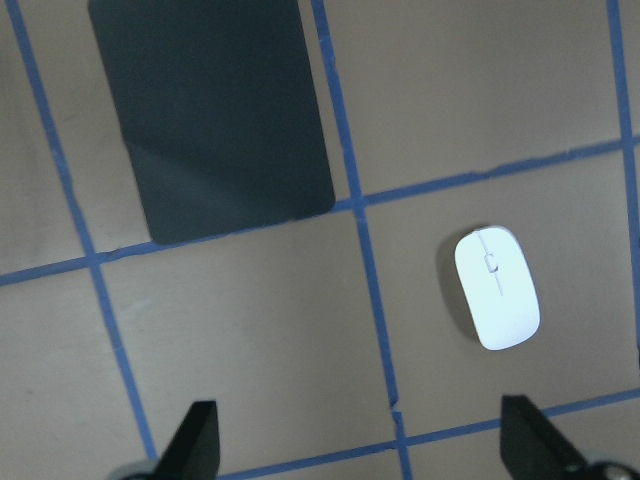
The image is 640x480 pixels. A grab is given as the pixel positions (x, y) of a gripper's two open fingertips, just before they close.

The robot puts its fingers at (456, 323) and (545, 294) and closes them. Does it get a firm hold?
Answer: Yes

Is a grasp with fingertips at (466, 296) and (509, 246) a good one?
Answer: No

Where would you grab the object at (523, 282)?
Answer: [[452, 301], [537, 270]]

